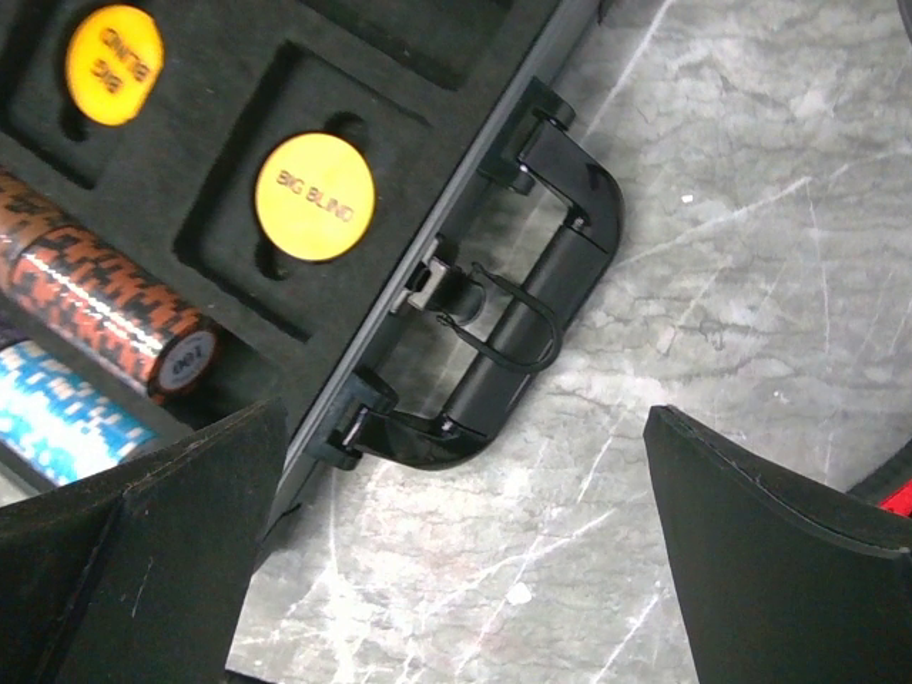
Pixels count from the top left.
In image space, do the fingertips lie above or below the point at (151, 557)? Above
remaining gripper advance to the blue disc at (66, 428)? ~1.6 inches
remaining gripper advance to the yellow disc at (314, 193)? ~4.4 inches
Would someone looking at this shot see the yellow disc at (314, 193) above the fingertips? Yes
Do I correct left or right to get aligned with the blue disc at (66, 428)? Left
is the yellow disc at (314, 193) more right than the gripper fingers No
